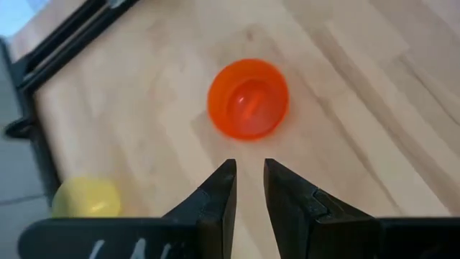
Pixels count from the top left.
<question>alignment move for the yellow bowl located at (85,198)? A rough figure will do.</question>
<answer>281 millimeters to the left / 203 millimeters down</answer>
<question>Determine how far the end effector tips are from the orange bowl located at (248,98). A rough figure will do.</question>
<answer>about 274 millimeters</answer>
